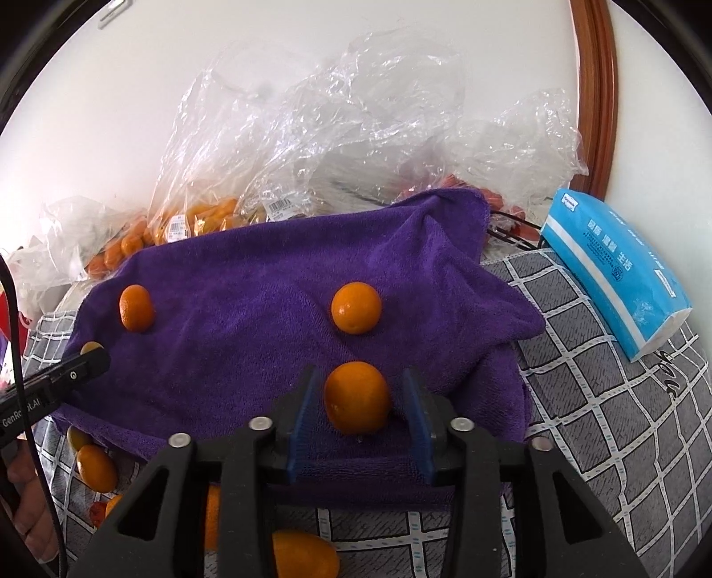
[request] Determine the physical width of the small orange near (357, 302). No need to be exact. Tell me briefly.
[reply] roughly 3 centimetres
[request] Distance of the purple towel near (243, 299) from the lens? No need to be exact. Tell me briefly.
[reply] Looks like 21 centimetres.
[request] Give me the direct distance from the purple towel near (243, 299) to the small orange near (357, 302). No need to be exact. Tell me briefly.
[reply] Estimated: 10 centimetres.
